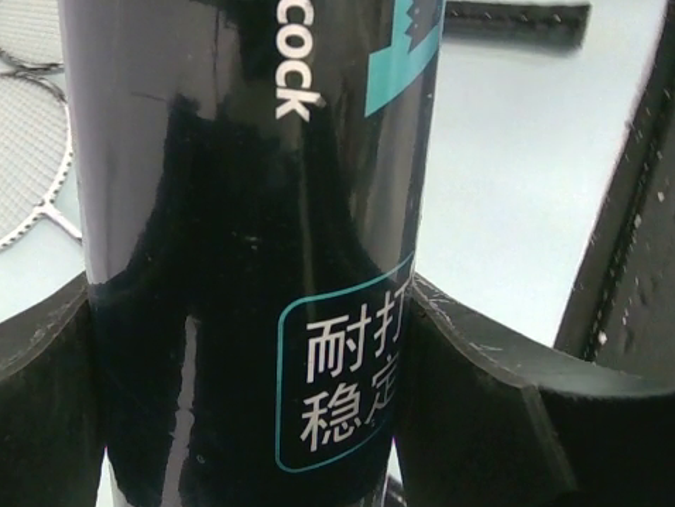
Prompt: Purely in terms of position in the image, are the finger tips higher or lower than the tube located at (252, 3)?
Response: lower

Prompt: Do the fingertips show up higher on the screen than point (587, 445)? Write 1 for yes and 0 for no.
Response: 1

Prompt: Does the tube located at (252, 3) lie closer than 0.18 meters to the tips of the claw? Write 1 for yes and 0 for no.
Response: 1

